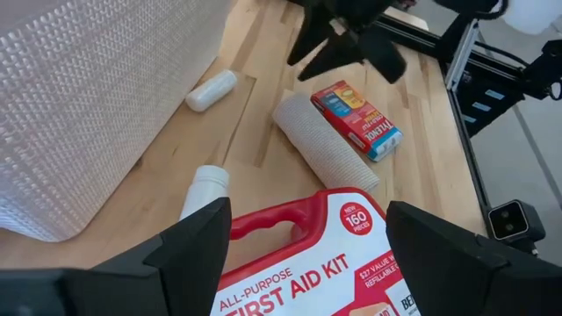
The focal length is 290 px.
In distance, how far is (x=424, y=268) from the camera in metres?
0.08

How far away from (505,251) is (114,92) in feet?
0.86

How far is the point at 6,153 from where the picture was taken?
0.514ft

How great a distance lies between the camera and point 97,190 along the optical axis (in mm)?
261

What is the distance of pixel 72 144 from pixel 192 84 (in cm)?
21.3

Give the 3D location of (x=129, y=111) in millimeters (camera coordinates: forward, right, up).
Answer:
(265, -144, 46)

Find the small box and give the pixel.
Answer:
(355, 118)

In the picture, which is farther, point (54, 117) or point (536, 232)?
point (536, 232)

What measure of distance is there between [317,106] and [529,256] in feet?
1.24

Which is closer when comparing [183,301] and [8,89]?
[183,301]

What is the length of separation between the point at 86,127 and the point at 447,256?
24.3cm

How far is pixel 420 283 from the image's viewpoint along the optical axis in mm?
85

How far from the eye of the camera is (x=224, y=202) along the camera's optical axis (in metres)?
0.10

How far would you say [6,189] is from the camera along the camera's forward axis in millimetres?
168

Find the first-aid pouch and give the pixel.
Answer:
(324, 263)

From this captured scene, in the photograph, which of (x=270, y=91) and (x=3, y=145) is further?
(x=270, y=91)

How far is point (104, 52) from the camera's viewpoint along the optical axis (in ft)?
0.64

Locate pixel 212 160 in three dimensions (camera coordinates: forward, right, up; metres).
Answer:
(0.352, -0.088, 0.001)

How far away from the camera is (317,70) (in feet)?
1.14
